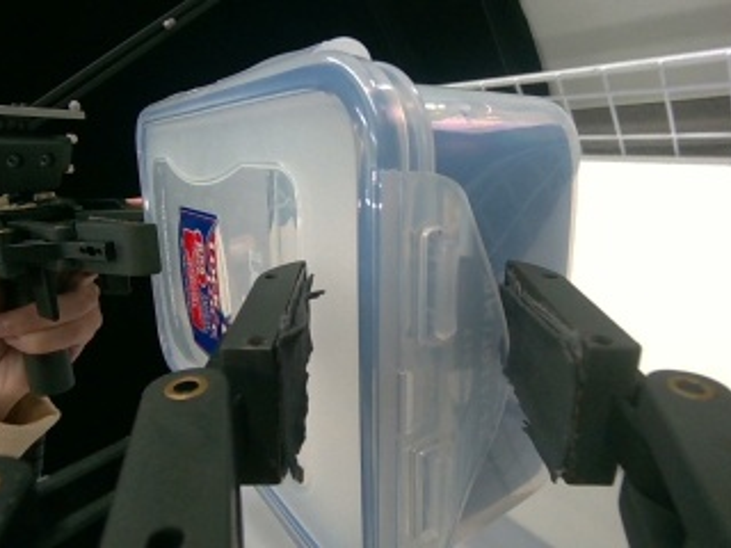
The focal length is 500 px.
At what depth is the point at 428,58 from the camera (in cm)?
132.0

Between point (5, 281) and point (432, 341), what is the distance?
0.843ft

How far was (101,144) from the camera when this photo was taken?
1.052 meters

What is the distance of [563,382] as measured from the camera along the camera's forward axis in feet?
0.251

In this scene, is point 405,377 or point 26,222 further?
point 26,222

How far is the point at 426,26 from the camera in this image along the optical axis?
1.271 meters

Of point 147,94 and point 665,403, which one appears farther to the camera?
point 147,94

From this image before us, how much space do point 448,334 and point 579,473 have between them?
0.032 m

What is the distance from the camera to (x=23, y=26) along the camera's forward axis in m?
0.924

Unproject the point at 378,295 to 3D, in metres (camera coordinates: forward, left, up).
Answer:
(0.090, -0.002, -0.004)

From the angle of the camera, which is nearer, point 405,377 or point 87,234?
point 405,377

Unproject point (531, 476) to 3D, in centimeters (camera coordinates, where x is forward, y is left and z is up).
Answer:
(14.0, -4.7, -5.7)

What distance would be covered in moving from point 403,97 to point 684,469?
0.229ft

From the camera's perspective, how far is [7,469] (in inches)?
2.33

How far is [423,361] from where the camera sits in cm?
9.5

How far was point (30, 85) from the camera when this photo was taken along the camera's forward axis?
3.156 feet

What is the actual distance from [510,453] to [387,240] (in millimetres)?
83

